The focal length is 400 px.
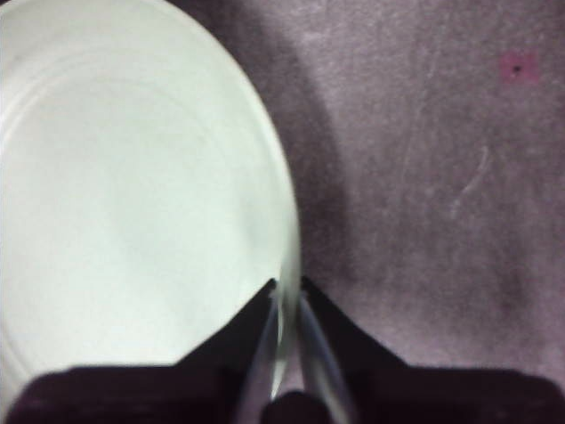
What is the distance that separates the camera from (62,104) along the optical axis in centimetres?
17.6

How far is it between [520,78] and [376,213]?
6.1 cm

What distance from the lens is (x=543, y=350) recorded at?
123 millimetres

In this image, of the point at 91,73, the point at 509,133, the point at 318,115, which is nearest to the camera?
the point at 509,133

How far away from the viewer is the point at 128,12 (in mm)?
158

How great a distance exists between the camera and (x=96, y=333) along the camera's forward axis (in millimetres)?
177

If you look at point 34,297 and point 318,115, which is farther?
point 34,297

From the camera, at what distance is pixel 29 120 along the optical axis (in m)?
0.181

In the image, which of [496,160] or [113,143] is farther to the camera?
[113,143]

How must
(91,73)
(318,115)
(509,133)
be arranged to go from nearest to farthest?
(509,133) < (318,115) < (91,73)

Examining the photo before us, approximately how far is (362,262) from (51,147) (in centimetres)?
14.3

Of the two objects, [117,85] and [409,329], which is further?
[117,85]

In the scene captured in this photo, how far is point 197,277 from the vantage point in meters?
0.161

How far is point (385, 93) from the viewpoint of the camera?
139mm

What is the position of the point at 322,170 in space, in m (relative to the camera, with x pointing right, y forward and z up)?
(0.015, 0.148, 0.015)

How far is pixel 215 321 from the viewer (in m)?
0.158

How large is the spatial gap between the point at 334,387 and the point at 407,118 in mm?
95

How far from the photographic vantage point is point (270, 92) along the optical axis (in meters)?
0.155

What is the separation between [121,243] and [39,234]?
4.3 centimetres

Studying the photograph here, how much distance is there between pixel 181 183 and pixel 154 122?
0.027 metres

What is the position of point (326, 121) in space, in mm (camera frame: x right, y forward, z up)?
(16, 147, 33)

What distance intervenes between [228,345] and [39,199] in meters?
0.141

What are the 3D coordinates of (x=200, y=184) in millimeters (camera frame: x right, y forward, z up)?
(-32, 158, 11)
